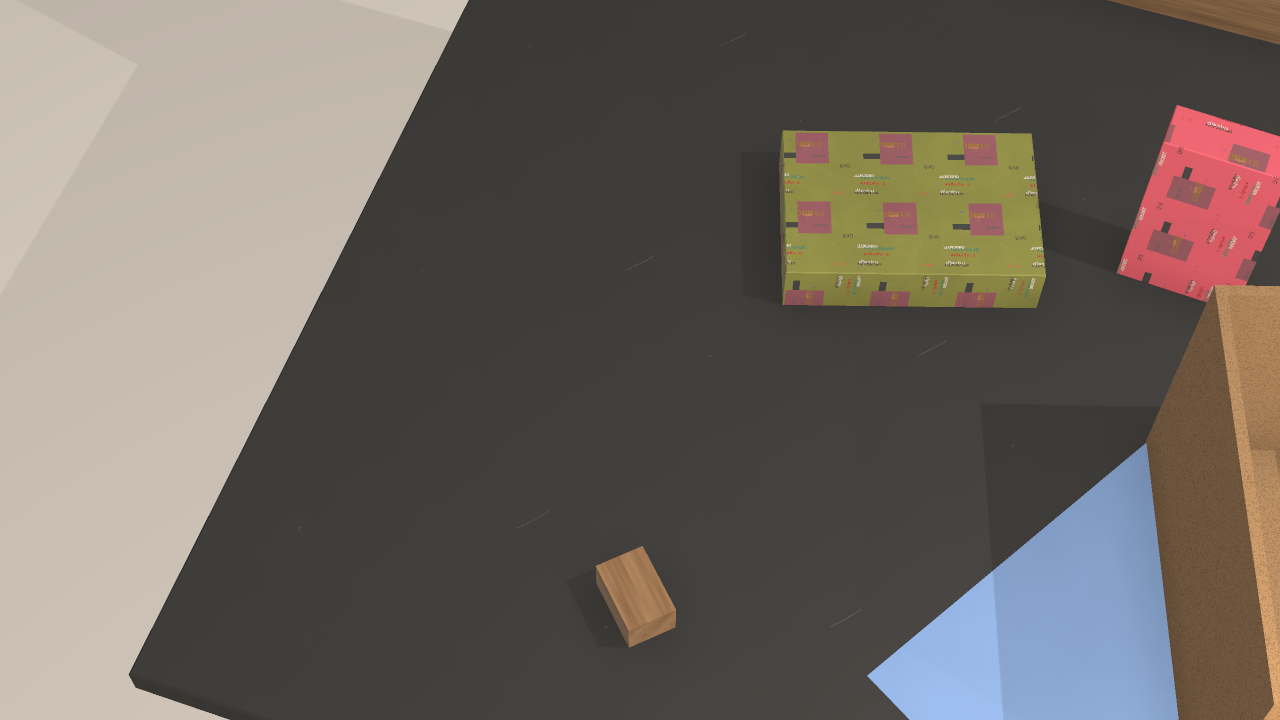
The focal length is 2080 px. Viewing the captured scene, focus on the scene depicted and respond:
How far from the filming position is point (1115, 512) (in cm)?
156.2

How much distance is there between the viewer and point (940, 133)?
5.522ft

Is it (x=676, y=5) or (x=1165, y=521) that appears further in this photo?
(x=676, y=5)

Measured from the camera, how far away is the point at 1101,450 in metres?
1.59

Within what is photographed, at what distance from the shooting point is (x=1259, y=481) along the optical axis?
1.57 m

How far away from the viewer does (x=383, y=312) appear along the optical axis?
1652 millimetres

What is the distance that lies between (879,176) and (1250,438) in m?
0.35

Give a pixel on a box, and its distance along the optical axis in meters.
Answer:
(910, 219), 1.640 meters

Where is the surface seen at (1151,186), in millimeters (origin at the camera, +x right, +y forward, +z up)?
(385, 1567, 131)

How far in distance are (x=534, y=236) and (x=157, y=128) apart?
113.2 cm

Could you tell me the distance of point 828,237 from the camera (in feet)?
5.35

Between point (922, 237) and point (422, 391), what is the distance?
40.9 centimetres

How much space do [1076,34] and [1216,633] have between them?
2.040 feet

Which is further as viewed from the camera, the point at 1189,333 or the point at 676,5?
the point at 676,5

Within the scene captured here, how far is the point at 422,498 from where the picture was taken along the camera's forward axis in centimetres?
156.8

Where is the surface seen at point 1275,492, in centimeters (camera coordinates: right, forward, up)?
(47.9, 156.7, -10.0)

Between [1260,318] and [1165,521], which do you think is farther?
[1165,521]

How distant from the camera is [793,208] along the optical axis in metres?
1.65
